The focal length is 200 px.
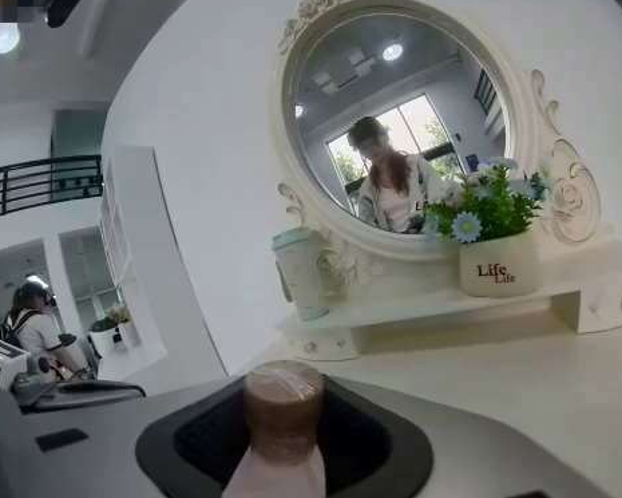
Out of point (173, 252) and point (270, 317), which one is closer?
point (270, 317)

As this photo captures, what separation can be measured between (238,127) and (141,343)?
1572mm

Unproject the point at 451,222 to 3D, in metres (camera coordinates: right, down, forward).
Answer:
(0.203, -0.042, 0.270)

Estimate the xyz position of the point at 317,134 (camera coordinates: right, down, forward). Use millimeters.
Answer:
(19, -265, 451)

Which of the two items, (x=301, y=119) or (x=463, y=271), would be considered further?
(x=301, y=119)

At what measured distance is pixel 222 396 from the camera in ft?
0.21

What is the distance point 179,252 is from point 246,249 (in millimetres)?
541

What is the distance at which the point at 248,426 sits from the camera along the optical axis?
0.07 m

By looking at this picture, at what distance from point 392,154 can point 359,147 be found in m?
0.07

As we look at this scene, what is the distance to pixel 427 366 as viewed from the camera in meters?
0.27

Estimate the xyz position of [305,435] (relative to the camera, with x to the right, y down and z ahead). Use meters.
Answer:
(0.000, 0.083, 0.068)

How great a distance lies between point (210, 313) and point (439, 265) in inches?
37.38

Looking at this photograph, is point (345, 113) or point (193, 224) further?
point (193, 224)

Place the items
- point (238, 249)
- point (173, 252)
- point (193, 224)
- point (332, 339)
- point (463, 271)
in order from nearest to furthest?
point (463, 271), point (332, 339), point (238, 249), point (193, 224), point (173, 252)

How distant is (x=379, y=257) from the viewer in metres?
0.42

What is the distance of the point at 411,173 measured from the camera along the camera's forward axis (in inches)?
14.68

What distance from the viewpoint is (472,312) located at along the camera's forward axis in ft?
1.06

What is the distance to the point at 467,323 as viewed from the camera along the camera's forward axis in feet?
1.10

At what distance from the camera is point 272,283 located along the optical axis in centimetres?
63.1

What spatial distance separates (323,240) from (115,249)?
1551 mm

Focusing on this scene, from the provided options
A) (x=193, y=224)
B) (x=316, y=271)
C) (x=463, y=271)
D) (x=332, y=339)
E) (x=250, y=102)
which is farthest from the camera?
(x=193, y=224)

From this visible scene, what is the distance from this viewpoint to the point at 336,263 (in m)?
0.46

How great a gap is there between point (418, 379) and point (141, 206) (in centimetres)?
124.5
